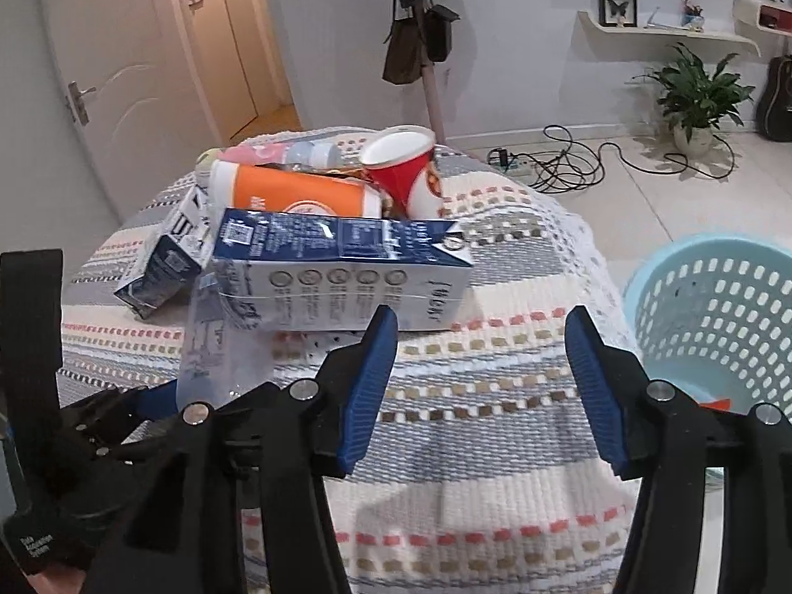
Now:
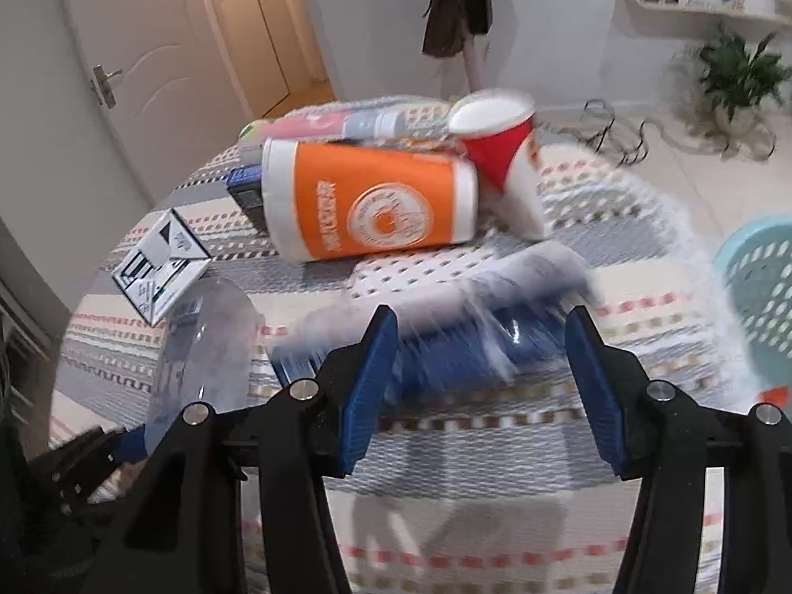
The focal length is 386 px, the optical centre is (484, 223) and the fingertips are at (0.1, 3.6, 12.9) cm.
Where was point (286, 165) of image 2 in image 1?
[227, 184]
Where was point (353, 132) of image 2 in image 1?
[291, 161]
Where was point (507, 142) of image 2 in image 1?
[407, 172]
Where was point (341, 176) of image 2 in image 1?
[270, 196]
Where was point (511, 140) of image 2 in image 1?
[410, 171]
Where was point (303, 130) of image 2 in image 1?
[249, 158]
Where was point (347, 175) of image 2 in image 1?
[275, 196]
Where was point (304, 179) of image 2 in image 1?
[241, 197]
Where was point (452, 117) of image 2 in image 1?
[367, 149]
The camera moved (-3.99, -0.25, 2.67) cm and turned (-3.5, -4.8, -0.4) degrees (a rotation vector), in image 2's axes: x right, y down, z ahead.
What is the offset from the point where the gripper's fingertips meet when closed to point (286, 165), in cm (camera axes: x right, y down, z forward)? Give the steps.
Same point in image 1: (227, 184)
Lens distortion: too large to triangulate
Estimated depth ≈ 18.9 cm
Right of the camera ≈ -10.8 cm
Down from the camera ≈ -3.2 cm
Offset = (right, down, depth) - fingertips = (-10.8, -3.2, 18.9) - (0.1, 3.6, 12.9) = (-10.9, -6.8, 6.0) cm
Between the fingers? no
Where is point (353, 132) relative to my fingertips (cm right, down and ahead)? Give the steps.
Same point in image 1: (291, 161)
Lens distortion: too large to triangulate
Estimated depth ≈ 29.4 cm
Right of the camera ≈ -10.6 cm
Down from the camera ≈ -7.3 cm
Offset = (right, down, depth) - fingertips = (-10.6, -7.3, 29.4) - (0.1, 3.6, 12.9) = (-10.7, -10.9, 16.5) cm
Between the fingers? no
